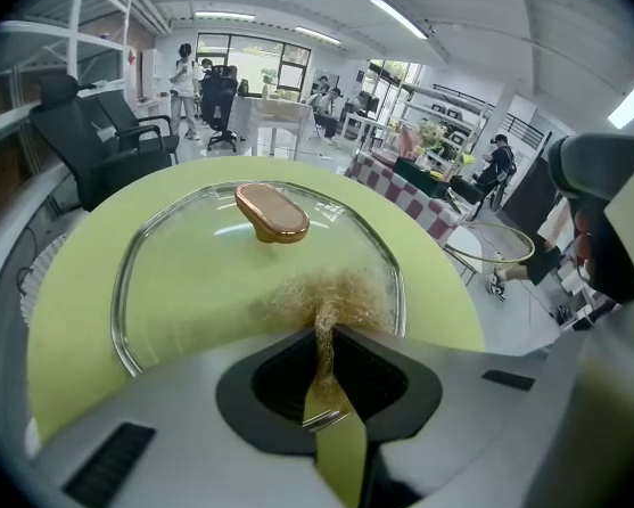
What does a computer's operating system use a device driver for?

It uses a device driver to communicate with and control a piece of hardware.

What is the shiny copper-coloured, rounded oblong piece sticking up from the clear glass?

It is the handle of the lid.

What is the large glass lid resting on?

A round yellow-green table

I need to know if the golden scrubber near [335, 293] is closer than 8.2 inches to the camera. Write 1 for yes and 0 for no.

1

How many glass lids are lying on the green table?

There is one glass lid on the green table.

